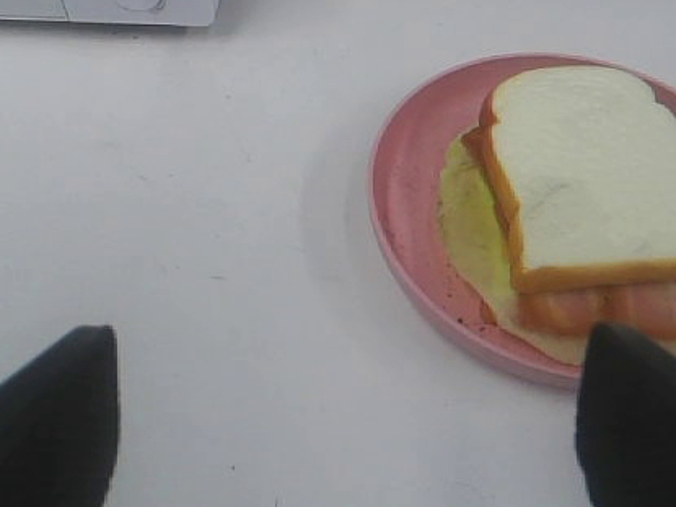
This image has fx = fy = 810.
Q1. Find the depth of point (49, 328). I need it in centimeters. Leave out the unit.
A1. 40.1

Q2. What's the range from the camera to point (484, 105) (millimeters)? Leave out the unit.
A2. 426

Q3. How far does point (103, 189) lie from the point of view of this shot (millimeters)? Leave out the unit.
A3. 449

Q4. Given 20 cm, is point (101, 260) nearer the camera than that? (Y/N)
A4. N

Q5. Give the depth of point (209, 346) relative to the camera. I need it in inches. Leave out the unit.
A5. 15.5

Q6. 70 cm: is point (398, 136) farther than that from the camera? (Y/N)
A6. N

